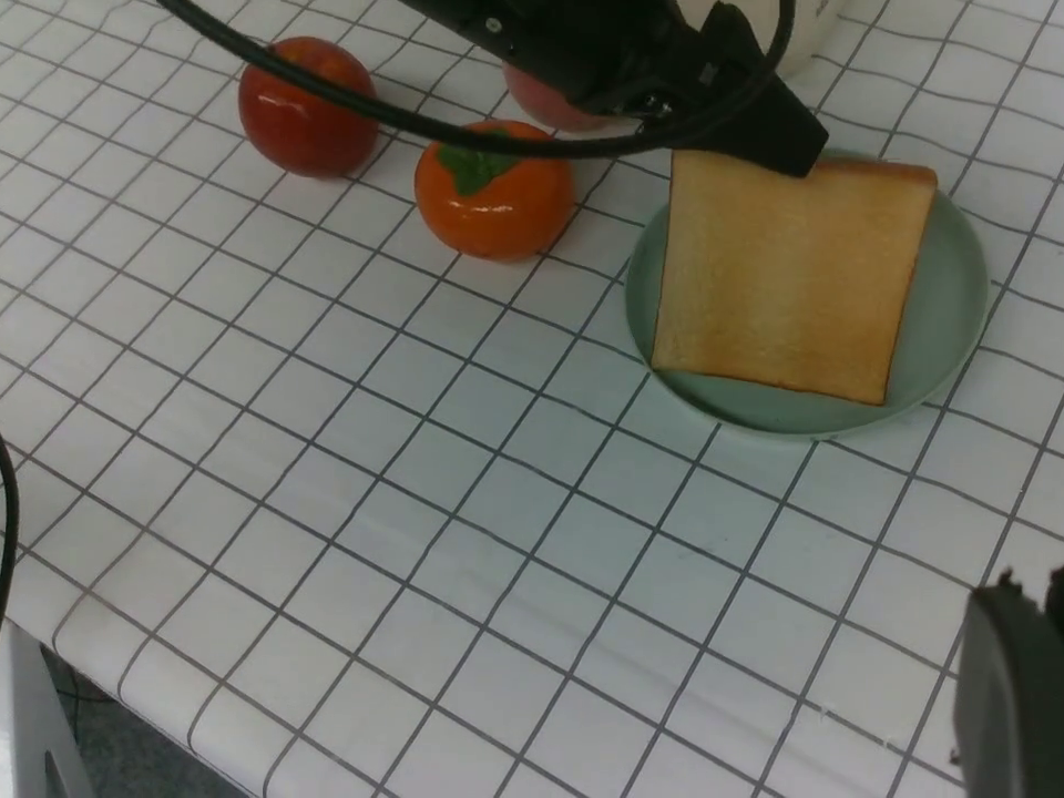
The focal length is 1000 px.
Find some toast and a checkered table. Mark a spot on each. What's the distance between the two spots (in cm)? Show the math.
Toast: pixel (795, 277), depth ≈ 49.1 cm
Checkered table: pixel (461, 442), depth ≈ 52.9 cm
Gap across the image ≈ 18.8 cm
Depth gap = 52.9 − 49.1 = 3.8 cm
Distance = √(gap across the image² + depth gap²) = √(18.8² + 3.8²) = 19.2 cm
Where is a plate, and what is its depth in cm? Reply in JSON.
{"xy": [950, 299], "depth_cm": 51.9}
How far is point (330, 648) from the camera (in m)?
0.482
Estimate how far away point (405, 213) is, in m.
0.619
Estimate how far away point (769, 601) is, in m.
0.461
